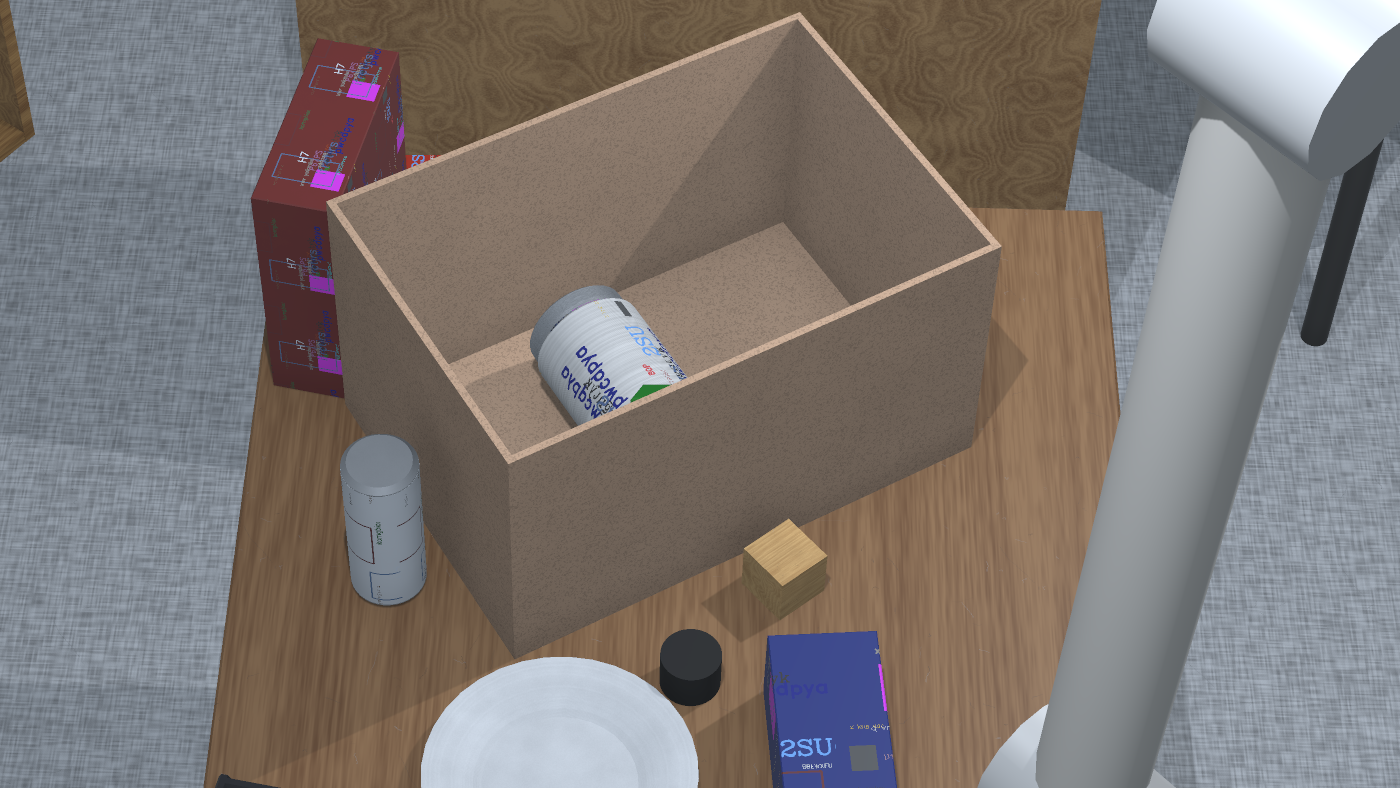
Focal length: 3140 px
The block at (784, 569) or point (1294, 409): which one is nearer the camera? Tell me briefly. The block at (784, 569), it seems.
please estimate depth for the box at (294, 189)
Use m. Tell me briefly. 2.17 m from the camera.
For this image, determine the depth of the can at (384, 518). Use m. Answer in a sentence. The depth is 2.11 m.
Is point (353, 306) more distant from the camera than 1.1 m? Yes.
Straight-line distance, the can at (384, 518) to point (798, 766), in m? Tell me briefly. Roughly 0.33 m in a straight line.
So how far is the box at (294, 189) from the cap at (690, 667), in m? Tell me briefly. Roughly 0.43 m in a straight line.
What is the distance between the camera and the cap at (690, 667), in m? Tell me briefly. 2.13 m from the camera.
